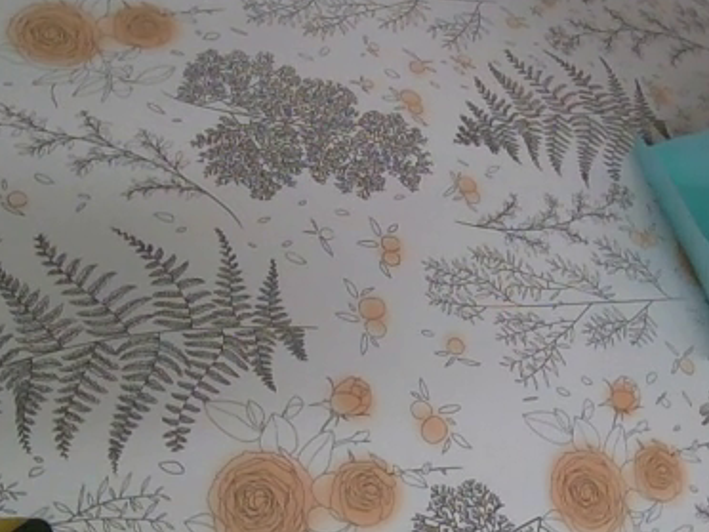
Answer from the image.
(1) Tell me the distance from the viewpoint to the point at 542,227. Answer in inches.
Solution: 15.5 inches
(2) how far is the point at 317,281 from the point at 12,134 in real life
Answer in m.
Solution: 0.146 meters
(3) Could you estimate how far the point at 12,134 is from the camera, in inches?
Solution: 13.1 inches
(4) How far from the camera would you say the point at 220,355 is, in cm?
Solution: 31.1 centimeters
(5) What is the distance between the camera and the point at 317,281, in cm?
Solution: 34.0 centimeters
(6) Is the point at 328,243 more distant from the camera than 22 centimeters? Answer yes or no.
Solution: yes
